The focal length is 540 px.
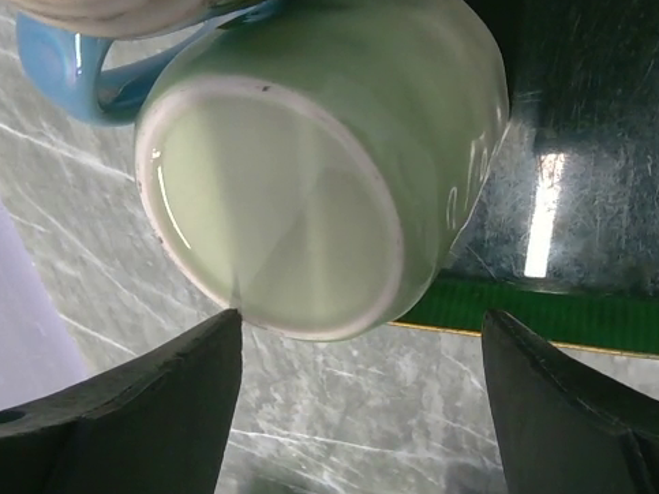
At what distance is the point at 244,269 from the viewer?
0.439 feet

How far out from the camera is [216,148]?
11.5cm

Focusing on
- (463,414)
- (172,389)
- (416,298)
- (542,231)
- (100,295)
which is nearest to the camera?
(172,389)

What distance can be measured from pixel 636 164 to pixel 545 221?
37 millimetres

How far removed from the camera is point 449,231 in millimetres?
124

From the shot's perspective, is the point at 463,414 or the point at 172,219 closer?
the point at 172,219

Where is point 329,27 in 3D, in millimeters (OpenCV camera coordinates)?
(0, -45, 112)

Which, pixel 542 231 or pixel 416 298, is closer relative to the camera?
pixel 416 298

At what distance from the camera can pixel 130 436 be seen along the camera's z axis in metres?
0.085

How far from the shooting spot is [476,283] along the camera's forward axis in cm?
22.1

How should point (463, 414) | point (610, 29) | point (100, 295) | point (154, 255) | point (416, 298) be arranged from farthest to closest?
point (100, 295)
point (154, 255)
point (463, 414)
point (610, 29)
point (416, 298)

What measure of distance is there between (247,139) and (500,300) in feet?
0.464

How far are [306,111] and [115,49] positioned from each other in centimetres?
17.3

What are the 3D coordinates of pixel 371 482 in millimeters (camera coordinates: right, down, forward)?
(28, 155, 347)

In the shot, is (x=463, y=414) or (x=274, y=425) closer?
(x=463, y=414)

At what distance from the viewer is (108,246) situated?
0.320 metres

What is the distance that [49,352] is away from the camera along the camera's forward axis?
398 millimetres

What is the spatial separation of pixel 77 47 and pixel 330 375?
0.225 metres

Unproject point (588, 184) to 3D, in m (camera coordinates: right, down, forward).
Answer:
(0.090, -0.022, 0.178)

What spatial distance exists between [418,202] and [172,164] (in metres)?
0.056

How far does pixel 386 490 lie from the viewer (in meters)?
0.345

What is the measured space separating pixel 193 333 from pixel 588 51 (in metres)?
0.139

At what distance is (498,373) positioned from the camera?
124 mm
